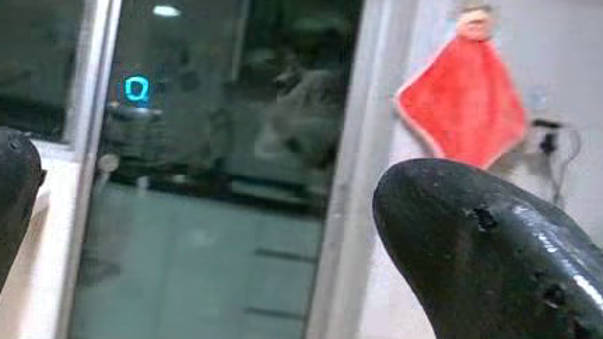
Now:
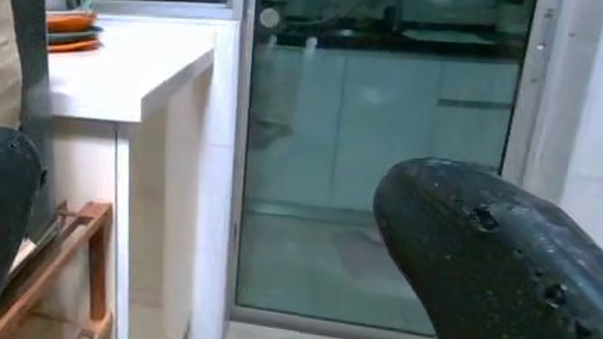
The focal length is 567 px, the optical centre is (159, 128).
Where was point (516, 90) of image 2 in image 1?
[319, 247]
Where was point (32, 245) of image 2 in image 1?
out of view
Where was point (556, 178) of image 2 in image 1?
[348, 333]
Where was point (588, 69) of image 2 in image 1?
[373, 234]
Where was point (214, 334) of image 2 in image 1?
out of view
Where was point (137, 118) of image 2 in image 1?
out of view
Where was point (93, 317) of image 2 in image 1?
out of view
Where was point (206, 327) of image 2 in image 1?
out of view
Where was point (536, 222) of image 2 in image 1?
on the gripper
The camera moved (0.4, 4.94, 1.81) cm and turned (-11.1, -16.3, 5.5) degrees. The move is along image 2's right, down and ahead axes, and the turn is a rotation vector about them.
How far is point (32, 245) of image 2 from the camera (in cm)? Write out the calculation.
Same point in image 1: out of view, so can't triangulate
Estimated depth ≈ 63.2 cm
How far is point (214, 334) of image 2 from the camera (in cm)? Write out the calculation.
Same point in image 1: out of view, so can't triangulate
Estimated depth ≈ 123.6 cm
